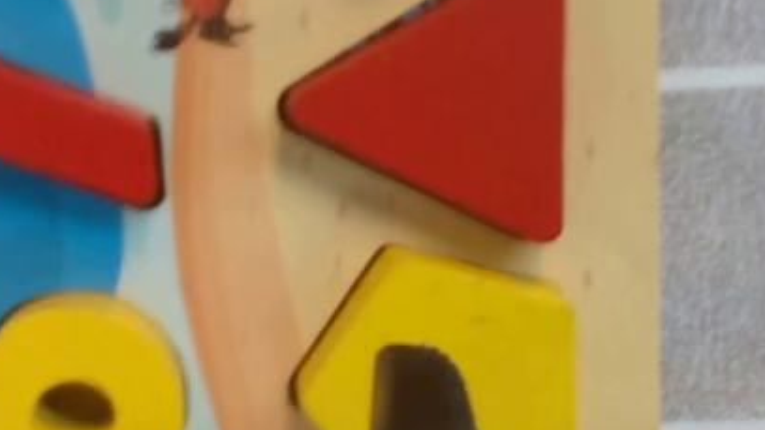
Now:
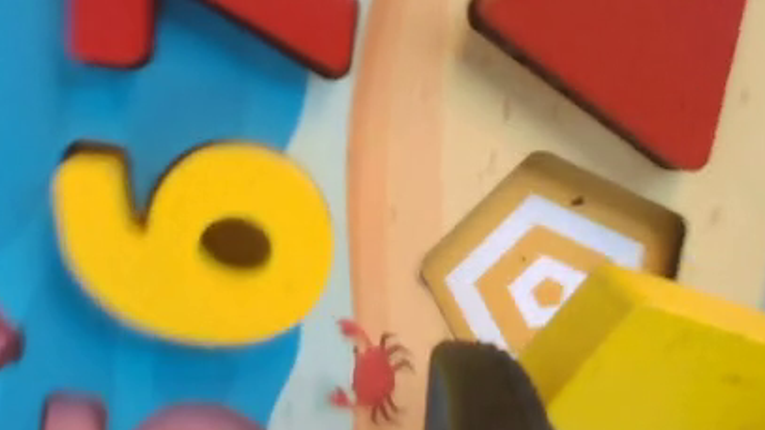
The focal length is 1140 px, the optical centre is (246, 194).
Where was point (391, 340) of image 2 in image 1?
out of view
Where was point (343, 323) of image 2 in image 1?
out of view
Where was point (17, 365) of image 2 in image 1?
out of view
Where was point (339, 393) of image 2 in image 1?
out of view
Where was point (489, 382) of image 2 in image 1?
on the gripper
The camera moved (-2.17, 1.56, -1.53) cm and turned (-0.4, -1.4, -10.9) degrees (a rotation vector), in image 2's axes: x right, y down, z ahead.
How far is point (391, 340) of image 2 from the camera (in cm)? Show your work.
In image 1: out of view, so can't triangulate
Depth ≈ 17.6 cm
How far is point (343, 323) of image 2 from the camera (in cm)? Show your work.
In image 1: out of view, so can't triangulate
Depth ≈ 17.5 cm
